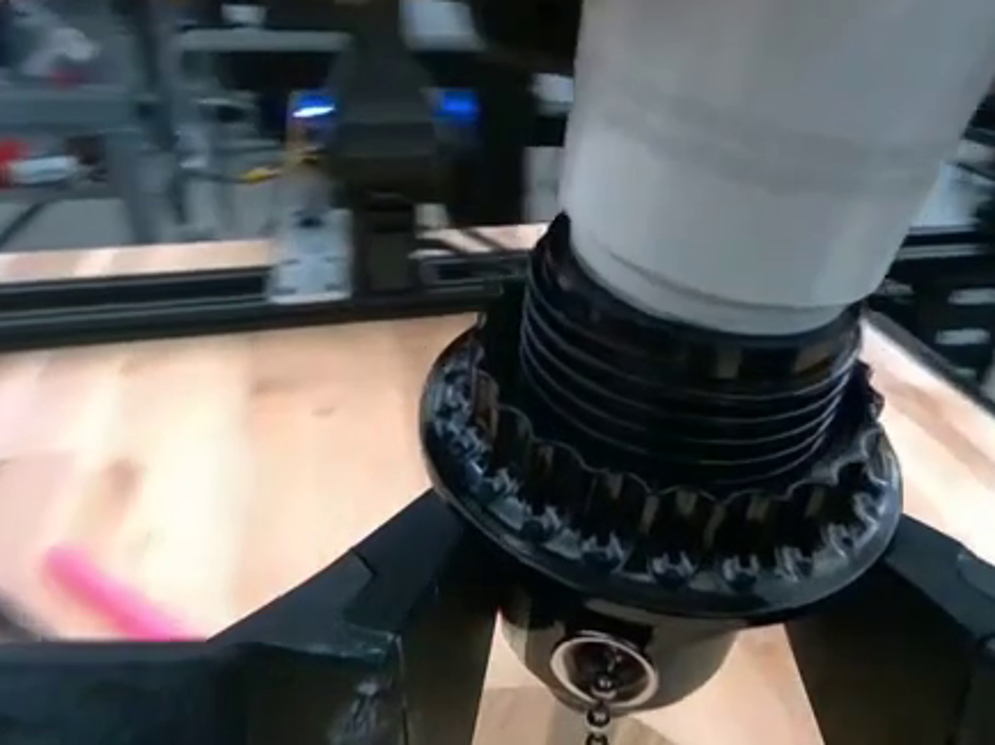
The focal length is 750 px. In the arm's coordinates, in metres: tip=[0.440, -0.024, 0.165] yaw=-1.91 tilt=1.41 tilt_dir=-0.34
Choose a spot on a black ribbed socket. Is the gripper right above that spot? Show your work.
Black ribbed socket: pixel (659, 461)
Spot straight below the gripper: below the image
Error right in the image ≈ -0.004 m
Error up in the image ≈ -0.029 m (measured parallel to the ground, though from here the point appears above the landing spot)
Image right, in the arm's axes = (cos(yaw), sin(yaw)) = (cos(-1.91), sin(-1.91)) = (-0.333, -0.943)
Image up, in the arm's axes = (-sin(yaw), cos(yaw)) = (0.943, -0.333)
Move = error right × image right + error up × image up = -0.004 × (-0.333, -0.943) + (-0.029) × (0.943, -0.333) = (-0.026, 0.013) m
Target = tip + move = (0.440, -0.024) + (-0.026, 0.013) = (0.414, -0.011) m
Length of the move = √((-0.026)² + 0.013²) = 0.029 m
Lined up (within 0.02 m)? 0.029 ≥ 0.02, so no
